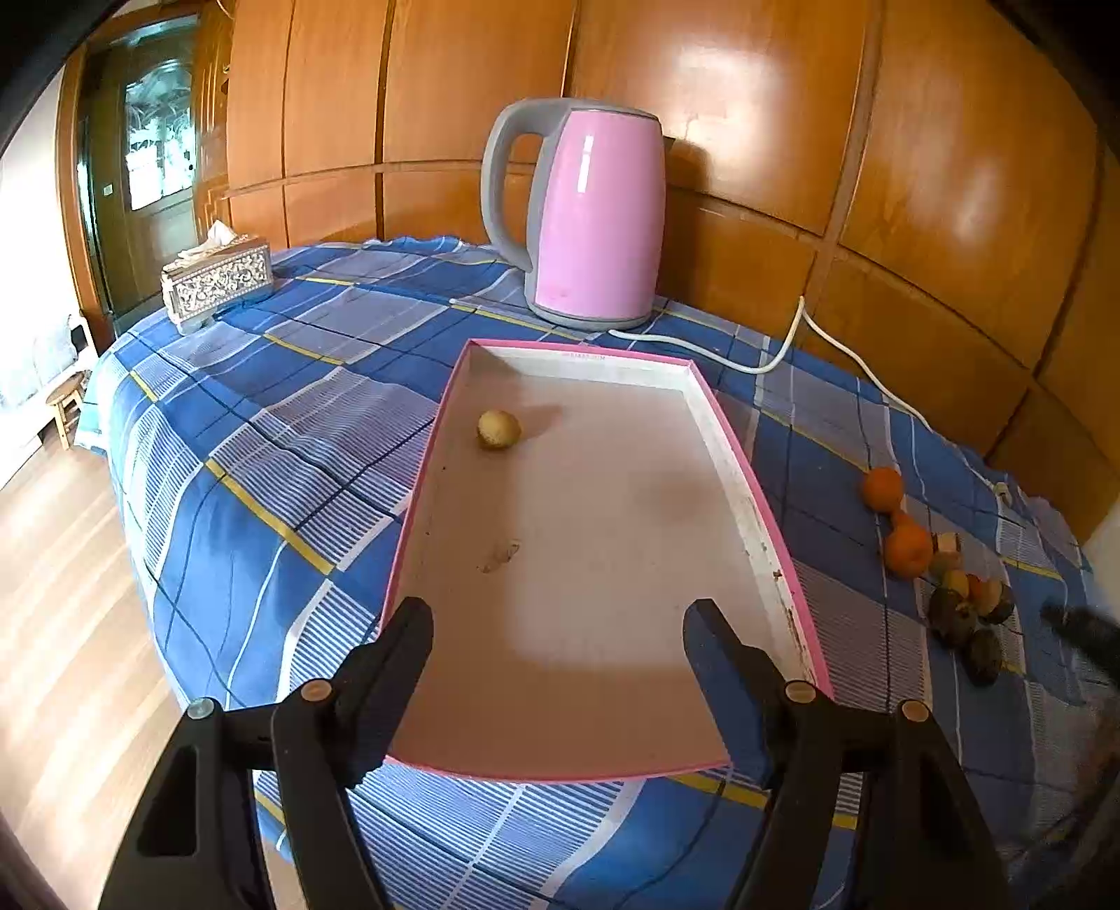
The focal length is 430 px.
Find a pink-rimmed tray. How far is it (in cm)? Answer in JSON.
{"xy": [558, 557], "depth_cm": 21.4}
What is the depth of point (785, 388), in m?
0.40
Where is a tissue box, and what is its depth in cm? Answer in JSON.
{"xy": [239, 273], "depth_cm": 41.7}
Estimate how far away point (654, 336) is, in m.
0.40
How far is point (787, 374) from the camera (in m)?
0.42
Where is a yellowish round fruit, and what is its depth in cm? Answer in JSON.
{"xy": [499, 431], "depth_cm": 25.5}
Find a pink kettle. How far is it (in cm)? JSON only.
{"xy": [589, 260], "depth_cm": 36.8}
